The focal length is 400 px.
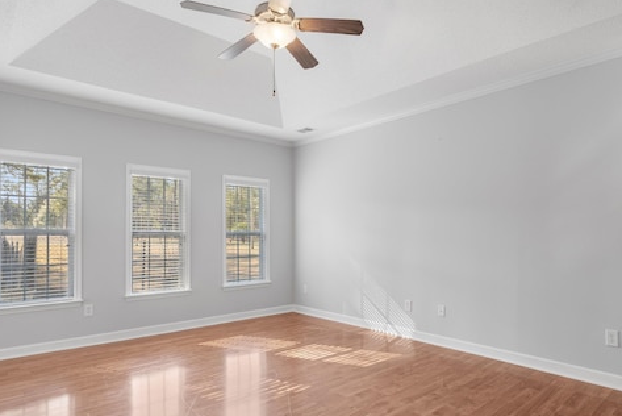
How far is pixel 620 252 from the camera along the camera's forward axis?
10.8 ft

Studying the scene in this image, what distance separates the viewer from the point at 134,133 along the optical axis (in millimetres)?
5220

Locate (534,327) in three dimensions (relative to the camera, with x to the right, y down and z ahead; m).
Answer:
(2.18, 1.16, 3.78)

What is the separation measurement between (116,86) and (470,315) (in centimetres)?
453

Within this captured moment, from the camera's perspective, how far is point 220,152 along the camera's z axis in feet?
19.6

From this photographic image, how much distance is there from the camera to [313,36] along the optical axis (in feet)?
13.5

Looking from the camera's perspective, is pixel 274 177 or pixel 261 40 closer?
pixel 261 40

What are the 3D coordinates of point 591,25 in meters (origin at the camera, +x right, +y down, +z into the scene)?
(2.13, -1.38, 3.02)

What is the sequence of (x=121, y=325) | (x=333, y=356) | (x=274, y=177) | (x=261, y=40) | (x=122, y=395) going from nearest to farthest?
1. (x=261, y=40)
2. (x=122, y=395)
3. (x=333, y=356)
4. (x=121, y=325)
5. (x=274, y=177)

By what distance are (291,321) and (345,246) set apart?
1352mm

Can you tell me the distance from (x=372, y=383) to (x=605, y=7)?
3.39m

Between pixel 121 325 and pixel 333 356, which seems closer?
pixel 333 356

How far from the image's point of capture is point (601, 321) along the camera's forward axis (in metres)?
3.35

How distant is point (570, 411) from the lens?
2.82m

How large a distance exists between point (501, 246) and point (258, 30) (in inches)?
123

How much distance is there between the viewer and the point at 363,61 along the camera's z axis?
4.19 m

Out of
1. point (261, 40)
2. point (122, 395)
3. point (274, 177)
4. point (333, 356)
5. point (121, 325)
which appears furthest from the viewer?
point (274, 177)

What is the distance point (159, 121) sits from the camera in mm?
5409

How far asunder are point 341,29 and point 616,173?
8.67 feet

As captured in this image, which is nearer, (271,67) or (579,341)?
(579,341)

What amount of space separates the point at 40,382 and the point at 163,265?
2.04 metres

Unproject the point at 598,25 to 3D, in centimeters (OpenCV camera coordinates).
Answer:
(219, -138, 302)

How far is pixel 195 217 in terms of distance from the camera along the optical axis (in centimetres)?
566
